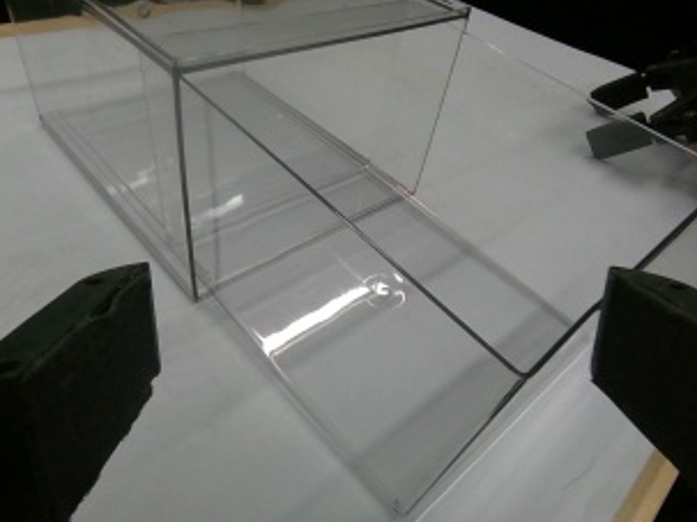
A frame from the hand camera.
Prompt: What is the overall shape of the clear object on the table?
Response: It is a rectangular, box-like form with flat sides and straight edges.

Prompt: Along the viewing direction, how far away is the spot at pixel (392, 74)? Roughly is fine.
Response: Around 26 cm.

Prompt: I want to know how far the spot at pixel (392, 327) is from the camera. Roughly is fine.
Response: Around 24 cm.

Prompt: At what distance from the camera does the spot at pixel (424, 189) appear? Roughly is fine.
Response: Around 32 cm.

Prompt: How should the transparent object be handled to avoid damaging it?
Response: It should be gripped gently by its edges, without knocking or scratching its clear panels.

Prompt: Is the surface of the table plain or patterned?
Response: Plain white

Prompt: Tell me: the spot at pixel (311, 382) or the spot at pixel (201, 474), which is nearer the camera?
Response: The spot at pixel (201, 474).

